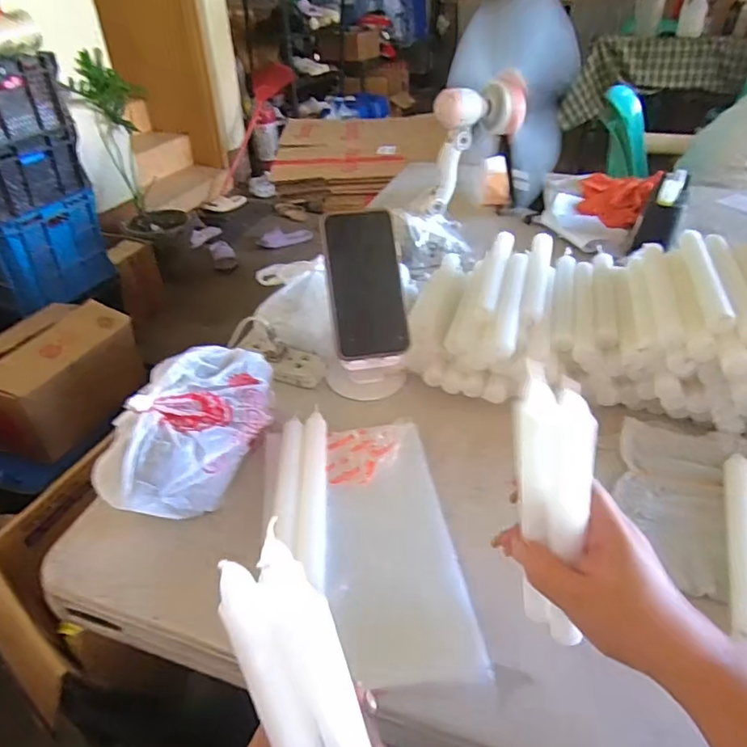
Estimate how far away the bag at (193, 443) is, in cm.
51.5
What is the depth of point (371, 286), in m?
0.565
